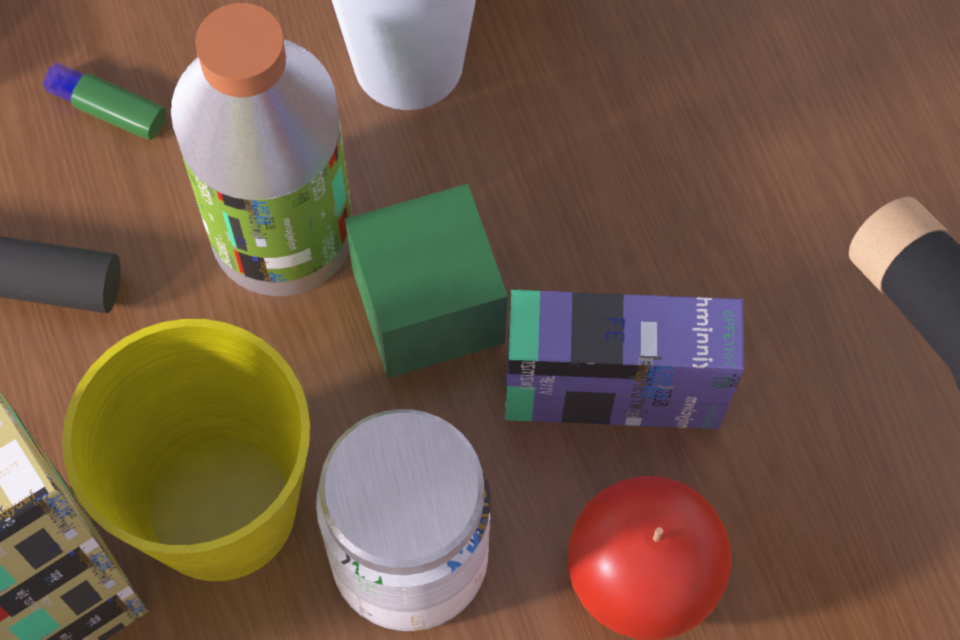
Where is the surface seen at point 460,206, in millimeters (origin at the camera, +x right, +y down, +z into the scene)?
(-8, -45, 712)

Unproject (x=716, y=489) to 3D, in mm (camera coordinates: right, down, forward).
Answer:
(95, 68, 722)

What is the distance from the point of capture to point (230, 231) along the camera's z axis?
69.9cm

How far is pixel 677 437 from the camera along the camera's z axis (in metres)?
0.73

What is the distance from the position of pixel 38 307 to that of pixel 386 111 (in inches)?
6.71

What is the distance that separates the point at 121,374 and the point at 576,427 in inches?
7.40

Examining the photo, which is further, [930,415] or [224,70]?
[930,415]

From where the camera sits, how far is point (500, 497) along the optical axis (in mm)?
720

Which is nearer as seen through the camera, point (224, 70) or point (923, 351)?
point (224, 70)

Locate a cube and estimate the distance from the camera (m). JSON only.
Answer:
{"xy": [428, 280], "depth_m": 0.700}

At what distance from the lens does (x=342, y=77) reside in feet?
2.59

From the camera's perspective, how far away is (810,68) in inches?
31.27

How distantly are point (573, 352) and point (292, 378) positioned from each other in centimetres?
10.5

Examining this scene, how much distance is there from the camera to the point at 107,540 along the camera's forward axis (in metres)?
0.71

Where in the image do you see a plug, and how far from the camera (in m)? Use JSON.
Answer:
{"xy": [106, 101], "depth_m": 0.771}

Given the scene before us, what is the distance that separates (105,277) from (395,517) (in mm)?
186

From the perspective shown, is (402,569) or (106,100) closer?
(402,569)

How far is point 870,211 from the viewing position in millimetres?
769

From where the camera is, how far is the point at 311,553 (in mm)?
711
